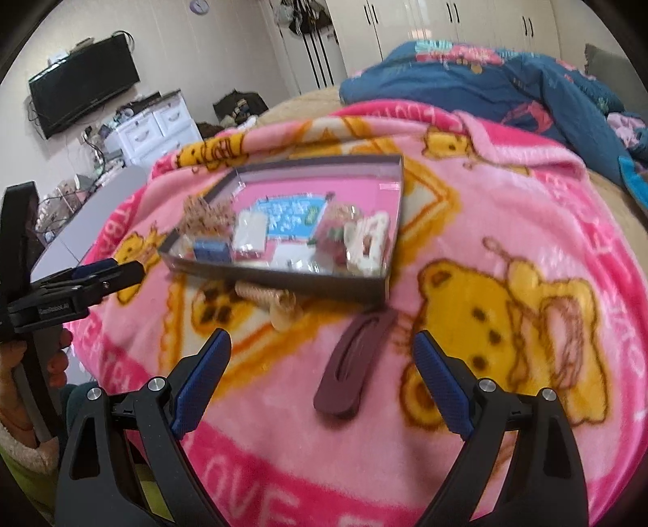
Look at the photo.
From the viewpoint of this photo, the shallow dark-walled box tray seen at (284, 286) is 228 mm away.
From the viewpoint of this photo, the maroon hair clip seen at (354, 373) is 154 mm away.
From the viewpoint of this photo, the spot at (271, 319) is 211 mm away.
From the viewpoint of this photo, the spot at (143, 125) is 997 mm away.
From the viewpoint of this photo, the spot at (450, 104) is 384 mm away.
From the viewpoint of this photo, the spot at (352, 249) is 226 mm away.
